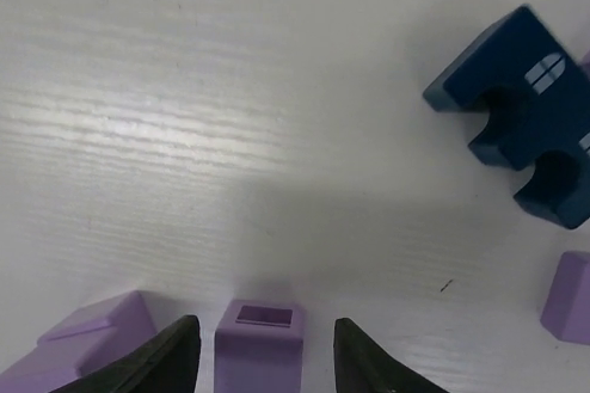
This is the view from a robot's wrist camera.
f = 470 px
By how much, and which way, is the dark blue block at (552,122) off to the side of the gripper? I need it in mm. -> 81 mm right
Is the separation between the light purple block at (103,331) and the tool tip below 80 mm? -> yep
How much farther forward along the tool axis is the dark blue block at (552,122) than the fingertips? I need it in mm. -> about 34 mm
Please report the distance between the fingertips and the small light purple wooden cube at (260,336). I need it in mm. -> about 5 mm
